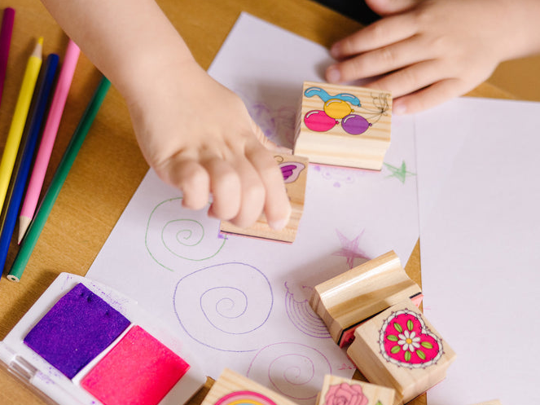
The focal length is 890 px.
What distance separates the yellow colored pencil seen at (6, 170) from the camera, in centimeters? 42.4 centimeters.
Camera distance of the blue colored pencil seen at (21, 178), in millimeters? 423 millimeters.
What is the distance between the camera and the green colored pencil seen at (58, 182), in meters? 0.426 meters.
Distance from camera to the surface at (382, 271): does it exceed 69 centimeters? No.
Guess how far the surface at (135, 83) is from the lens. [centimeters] 41.1 centimeters.
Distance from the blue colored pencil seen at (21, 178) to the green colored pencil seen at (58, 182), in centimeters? 1.7 centimeters.
